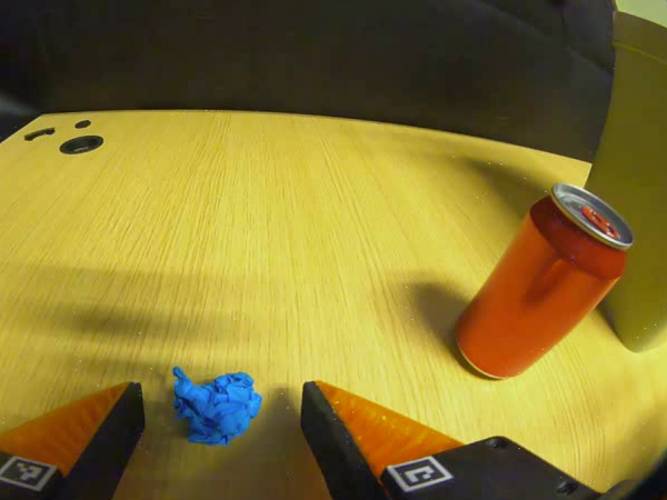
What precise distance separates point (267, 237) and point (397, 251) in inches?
4.01

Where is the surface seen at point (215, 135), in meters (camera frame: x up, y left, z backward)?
(0.153, 0.131, -0.376)

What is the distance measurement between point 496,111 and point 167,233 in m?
0.513

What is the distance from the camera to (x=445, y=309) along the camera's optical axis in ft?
0.785

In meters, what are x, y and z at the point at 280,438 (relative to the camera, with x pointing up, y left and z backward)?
(-0.099, 0.017, -0.143)

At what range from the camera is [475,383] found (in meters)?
0.196

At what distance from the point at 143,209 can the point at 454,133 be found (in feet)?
1.551

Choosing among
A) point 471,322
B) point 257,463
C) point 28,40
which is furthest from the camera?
point 28,40

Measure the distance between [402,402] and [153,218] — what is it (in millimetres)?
223

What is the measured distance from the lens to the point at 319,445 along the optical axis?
0.386 ft

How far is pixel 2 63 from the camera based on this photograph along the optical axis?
0.244 m

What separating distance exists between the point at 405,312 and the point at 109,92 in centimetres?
44.9

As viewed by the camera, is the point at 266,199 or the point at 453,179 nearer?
the point at 266,199

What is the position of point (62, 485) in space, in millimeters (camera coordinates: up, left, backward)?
(-71, 58, -51)

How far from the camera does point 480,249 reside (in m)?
0.307

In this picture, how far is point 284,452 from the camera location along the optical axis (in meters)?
0.138

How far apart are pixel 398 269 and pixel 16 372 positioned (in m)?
0.254

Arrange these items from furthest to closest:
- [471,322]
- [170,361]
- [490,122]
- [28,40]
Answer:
[490,122] → [28,40] → [471,322] → [170,361]

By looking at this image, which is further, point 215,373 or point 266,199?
point 266,199

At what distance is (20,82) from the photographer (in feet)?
0.926

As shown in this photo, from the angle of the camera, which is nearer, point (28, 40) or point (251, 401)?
point (251, 401)

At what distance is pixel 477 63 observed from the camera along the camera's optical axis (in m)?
0.404

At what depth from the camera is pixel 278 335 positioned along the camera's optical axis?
191mm
